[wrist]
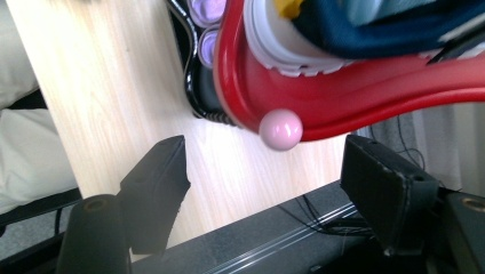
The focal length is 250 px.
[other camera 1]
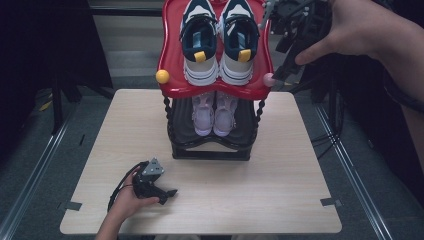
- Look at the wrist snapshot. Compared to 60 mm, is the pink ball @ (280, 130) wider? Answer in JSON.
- {"answer": false}
